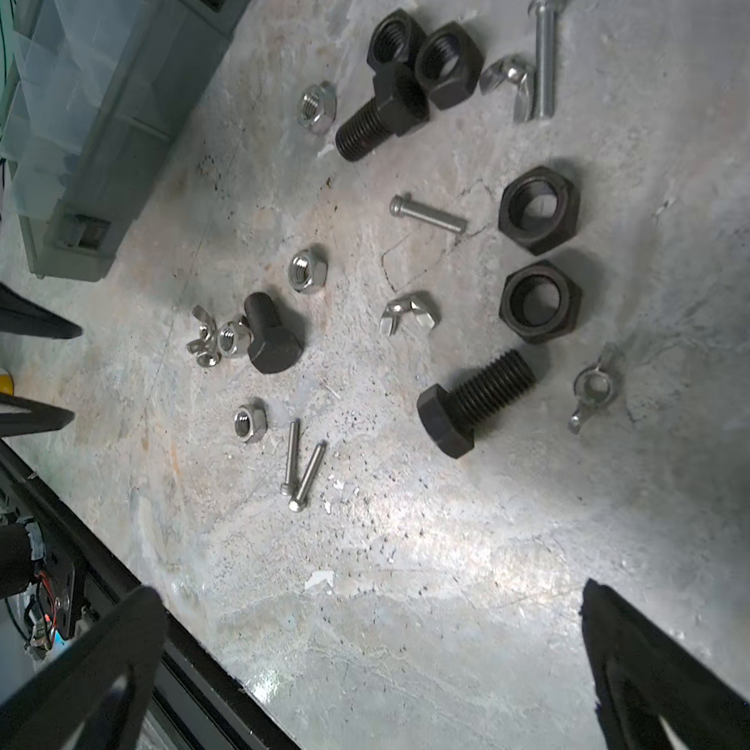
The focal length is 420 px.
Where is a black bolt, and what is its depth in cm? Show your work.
Position in the image: (453, 412)
Opposite edges: (429, 435), (523, 359)
Size in the image = sqrt((523 - 429)**2 + (435 - 359)**2) = 121 px
Actual size ~ 4.1 cm
Distance = focal length * actual size / size in the image = 420 * 4.1 / 121 = 14.2 cm
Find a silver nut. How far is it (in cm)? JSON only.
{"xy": [315, 105], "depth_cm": 21.7}
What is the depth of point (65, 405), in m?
0.42
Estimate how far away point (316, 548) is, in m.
0.21
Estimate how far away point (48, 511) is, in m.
0.42
